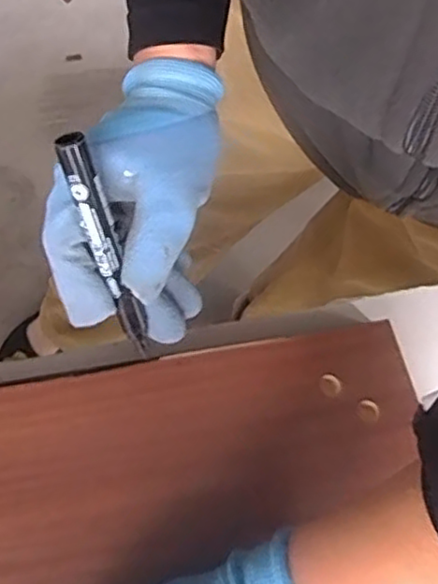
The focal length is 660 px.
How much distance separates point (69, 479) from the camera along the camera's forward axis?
346 millimetres

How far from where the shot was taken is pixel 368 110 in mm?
245

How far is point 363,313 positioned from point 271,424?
9.8 centimetres

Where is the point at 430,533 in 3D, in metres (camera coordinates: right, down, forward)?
(0.075, 0.084, 0.257)

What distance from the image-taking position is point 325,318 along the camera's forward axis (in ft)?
1.358

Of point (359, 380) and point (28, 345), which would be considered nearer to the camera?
point (359, 380)

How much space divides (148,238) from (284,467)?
0.141 metres

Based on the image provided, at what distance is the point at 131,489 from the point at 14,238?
95.6 centimetres

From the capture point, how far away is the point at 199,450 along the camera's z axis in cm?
36.2

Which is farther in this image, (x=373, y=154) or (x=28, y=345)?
(x=28, y=345)

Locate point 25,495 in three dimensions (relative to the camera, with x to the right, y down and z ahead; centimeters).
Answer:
(-9.5, 9.8, 34.0)

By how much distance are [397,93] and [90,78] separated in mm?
1282

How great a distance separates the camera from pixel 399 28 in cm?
20.8

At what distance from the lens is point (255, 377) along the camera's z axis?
0.385 metres

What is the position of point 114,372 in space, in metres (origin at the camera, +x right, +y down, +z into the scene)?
(-0.057, 0.043, 0.371)

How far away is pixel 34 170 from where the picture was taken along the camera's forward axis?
1.290 meters

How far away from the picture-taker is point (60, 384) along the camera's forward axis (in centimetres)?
36.0

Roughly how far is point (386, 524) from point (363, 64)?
17.2 centimetres

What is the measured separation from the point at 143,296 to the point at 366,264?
40.6 cm

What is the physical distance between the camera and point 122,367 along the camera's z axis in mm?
373
